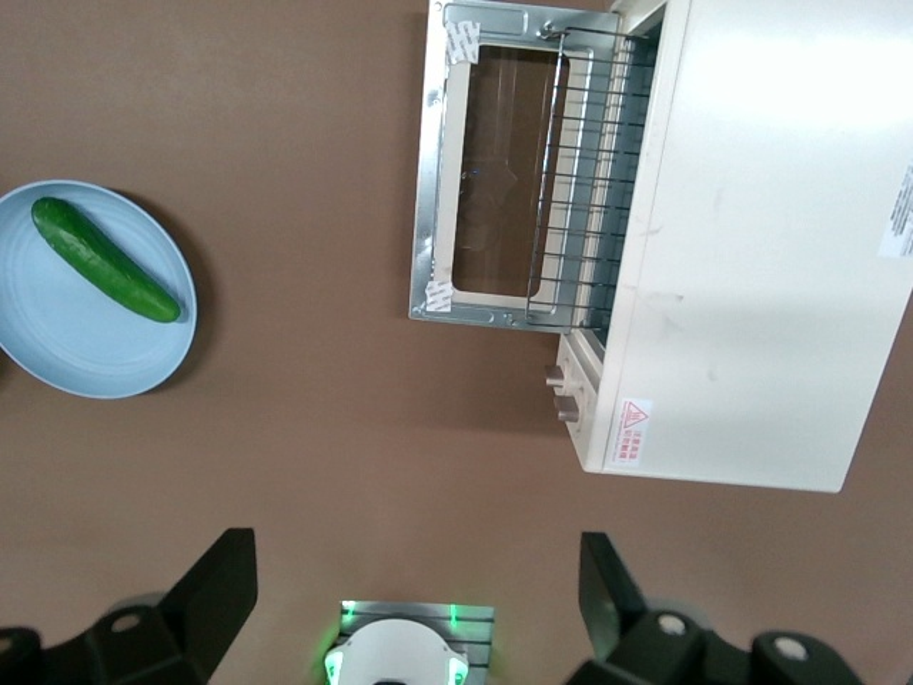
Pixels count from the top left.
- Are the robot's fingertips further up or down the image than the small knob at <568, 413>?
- Down.
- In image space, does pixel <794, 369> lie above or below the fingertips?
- Above.
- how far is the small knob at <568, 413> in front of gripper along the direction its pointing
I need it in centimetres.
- Approx. 29.3 centimetres.
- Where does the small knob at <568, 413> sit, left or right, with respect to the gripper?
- Right.
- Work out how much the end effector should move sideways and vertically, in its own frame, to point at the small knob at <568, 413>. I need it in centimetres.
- 9.5 centimetres to the right; 4.2 centimetres down.
